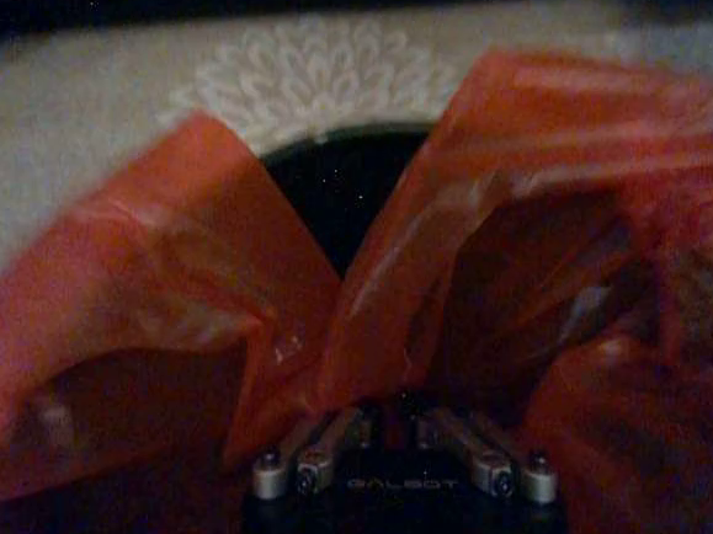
1. How far off is the spot at <9, 87> from whoever took this picture (inches)? Tell me briefly.
Its depth is about 22.1 inches.
2. How distant is the spot at <413, 65> from the spot at <648, 36> (inches)? Tell me briefly.
17.2 inches or so.
3. I need the actual distance from the spot at <222, 65> to the spot at <205, 16>, not the on-screen one. I need it in inches. Tell me briefly.
4.2 inches or so.
4. What is the true 3D distance from the spot at <110, 53> to the spot at <448, 43> (inches)? Tell me briefly.
My estimate is 20.4 inches.
